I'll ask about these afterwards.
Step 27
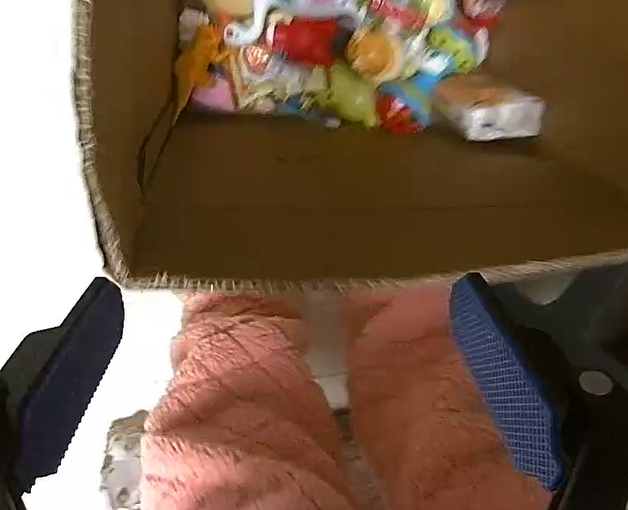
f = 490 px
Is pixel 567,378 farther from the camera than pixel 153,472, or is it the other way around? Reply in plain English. Pixel 153,472 sits farther back.
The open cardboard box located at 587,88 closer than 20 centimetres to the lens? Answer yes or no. no
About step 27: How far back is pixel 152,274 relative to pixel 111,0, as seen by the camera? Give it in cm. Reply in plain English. It's 4.1 centimetres farther away.
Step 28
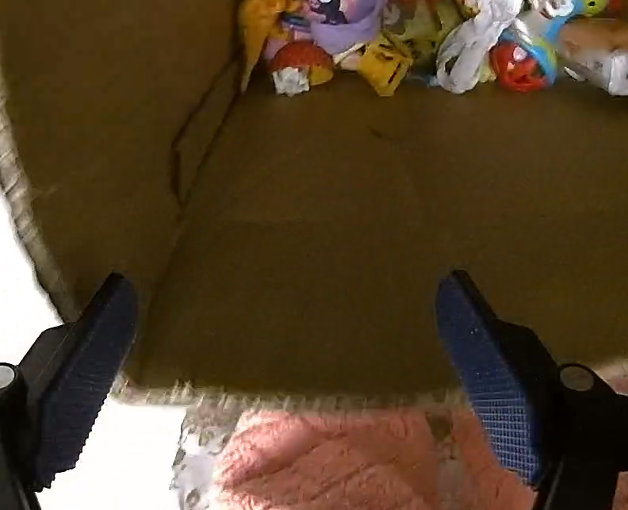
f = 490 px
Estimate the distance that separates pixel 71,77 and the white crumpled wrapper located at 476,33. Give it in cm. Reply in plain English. About 33.2 centimetres.
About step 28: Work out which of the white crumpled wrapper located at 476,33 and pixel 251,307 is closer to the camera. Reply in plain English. I'd say pixel 251,307.
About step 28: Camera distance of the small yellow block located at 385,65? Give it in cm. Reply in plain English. I'd say 35.7 centimetres.
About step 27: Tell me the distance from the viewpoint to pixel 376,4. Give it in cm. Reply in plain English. Maybe 44.8 centimetres.
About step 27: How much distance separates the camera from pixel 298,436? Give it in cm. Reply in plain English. Somewhere near 35.2 centimetres.
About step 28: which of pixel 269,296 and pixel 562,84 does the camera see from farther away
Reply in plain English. Probably pixel 562,84.
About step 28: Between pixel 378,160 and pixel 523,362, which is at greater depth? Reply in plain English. Pixel 378,160 is farther.
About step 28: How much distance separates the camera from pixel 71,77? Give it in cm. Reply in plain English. Looks like 10.2 centimetres.
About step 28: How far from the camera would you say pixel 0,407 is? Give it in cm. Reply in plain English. 6.6 centimetres or so.
